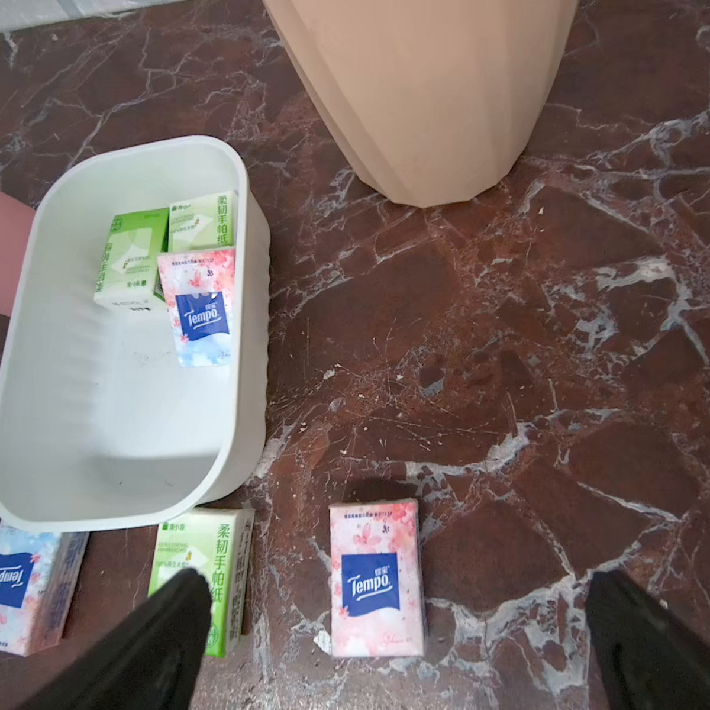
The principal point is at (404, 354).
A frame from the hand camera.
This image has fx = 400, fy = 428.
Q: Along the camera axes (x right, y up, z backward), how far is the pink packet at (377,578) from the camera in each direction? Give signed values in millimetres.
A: (-11, -117, -225)
